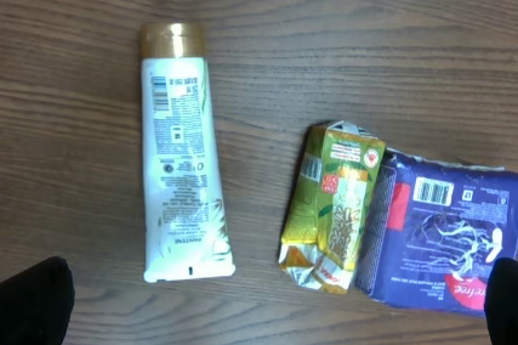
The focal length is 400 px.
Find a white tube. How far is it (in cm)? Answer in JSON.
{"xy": [188, 244], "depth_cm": 32.5}
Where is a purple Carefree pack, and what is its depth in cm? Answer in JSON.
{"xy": [447, 207], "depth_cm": 31.6}
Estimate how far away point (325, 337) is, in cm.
37.3
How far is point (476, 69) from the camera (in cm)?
37.0
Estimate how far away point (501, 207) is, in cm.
32.5
